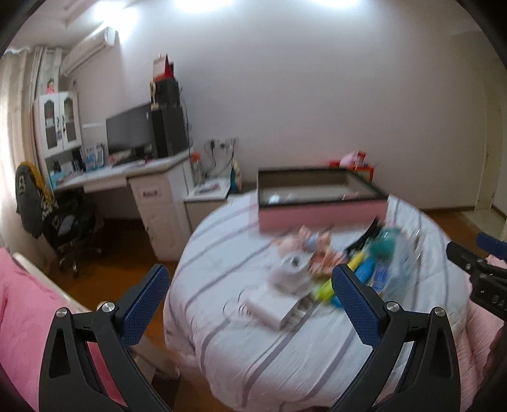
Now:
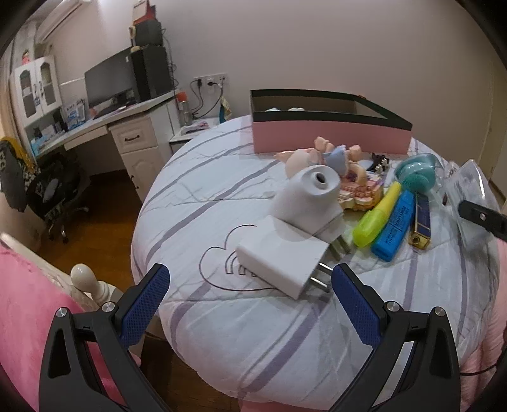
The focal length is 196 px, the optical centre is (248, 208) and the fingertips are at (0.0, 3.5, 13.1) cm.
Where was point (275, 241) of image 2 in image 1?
[268, 296]
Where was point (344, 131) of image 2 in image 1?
[327, 213]
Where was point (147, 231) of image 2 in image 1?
[186, 287]
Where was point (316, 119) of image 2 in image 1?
[305, 207]
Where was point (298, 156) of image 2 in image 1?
[285, 244]
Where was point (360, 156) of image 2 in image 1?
[328, 241]
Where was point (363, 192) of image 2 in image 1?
[330, 263]
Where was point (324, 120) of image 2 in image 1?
[311, 208]
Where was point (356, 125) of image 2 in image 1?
[336, 208]
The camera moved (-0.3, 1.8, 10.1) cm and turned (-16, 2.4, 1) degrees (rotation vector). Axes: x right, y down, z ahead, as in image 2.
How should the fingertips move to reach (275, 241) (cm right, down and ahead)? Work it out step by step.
Match in image 1: (268, 296)
Lens distortion: too large to triangulate
Estimated depth ≈ 12.0 cm
Right of the camera = (x − centre x) × depth / focal length = (275 − 248) × 12.0 / 196 = 1.7 cm
Down from the camera = (y − centre y) × depth / focal length = (241 − 208) × 12.0 / 196 = 2.0 cm
From the fingertips = (right, down, depth) − fingertips = (1.7, 2.0, 12.0) − (0.0, 3.5, 13.1) = (1.7, -1.5, -1.1) cm
Would closing now pinch that exact spot? maybe
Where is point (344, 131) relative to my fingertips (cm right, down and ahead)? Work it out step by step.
Match in image 1: (327, 213)
Lens distortion: too large to triangulate
Estimated depth ≈ 24.2 cm
Right of the camera ≈ 13.8 cm
Down from the camera ≈ -11.0 cm
From the fingertips = (right, down, depth) − fingertips = (13.8, -11.0, 24.2) − (0.0, 3.5, 13.1) = (13.8, -14.5, 11.1) cm
Would closing now pinch that exact spot? no
